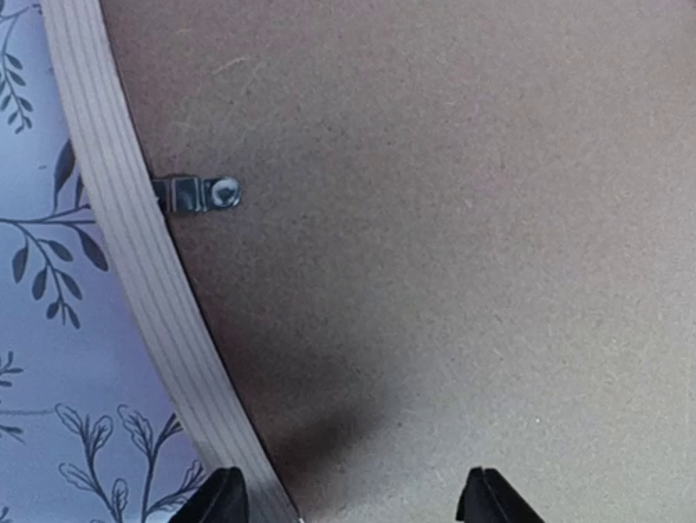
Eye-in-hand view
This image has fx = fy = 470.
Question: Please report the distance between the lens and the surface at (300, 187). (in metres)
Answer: I'd say 0.119 m.

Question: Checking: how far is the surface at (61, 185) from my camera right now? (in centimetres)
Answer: 10.4 cm from the camera.

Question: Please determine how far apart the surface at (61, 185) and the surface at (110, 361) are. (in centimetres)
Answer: It comes to 4.6 cm.

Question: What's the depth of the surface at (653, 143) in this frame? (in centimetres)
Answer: 17.3 cm or so.

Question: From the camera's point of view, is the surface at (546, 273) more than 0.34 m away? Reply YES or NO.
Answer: NO

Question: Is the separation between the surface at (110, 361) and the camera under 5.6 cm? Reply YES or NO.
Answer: NO

